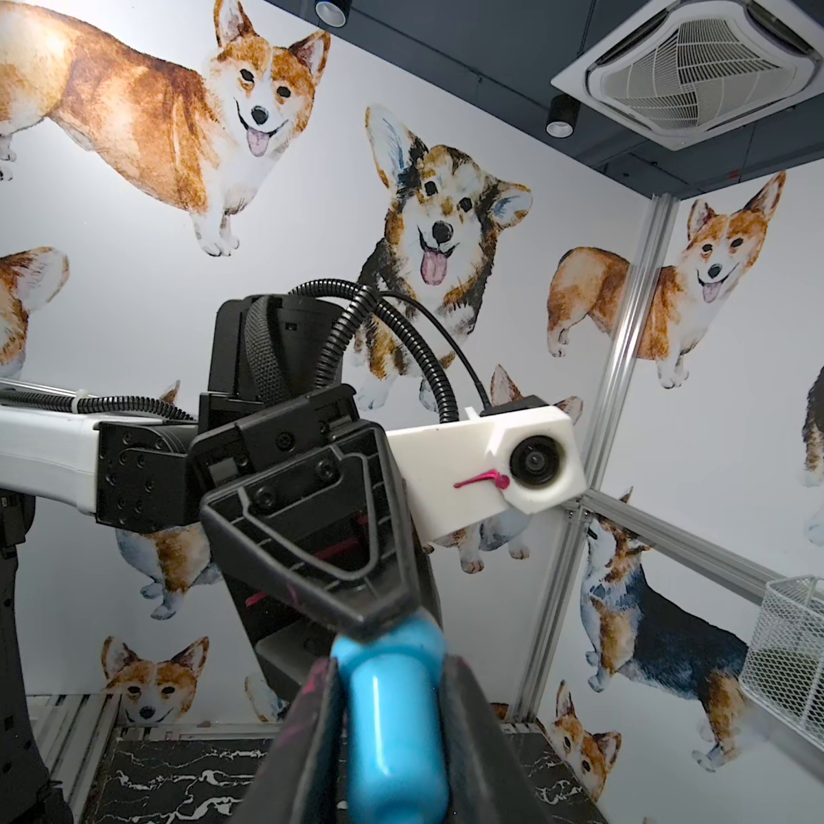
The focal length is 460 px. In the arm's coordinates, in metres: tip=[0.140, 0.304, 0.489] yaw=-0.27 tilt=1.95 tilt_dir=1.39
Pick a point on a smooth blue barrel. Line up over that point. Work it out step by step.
Smooth blue barrel: at (387, 713)
Going straight down, the gripper lands at: (396, 680)
Gap right in the picture ~ -0.002 m
Gap up in the picture ~ -0.016 m
Picture right, in the arm's axes = (cos(yaw), sin(yaw)) = (cos(-0.27), sin(-0.27)) = (0.964, -0.267)
Picture up, in the arm's axes = (-sin(yaw), cos(yaw)) = (0.267, 0.964)
Move = gap right * picture right + gap up * picture up = -0.002 * (0.964, -0.267) + (-0.016) * (0.267, 0.964) = (-0.006, -0.015) m
Goal = tip + move = (0.140, 0.304) + (-0.006, -0.015) = (0.134, 0.289) m
Length of the move = sqrt((-0.006)**2 + (-0.015)**2) = 0.016 m
Lined up already (within 0.02 m)? 0.016 < 0.02, so yes
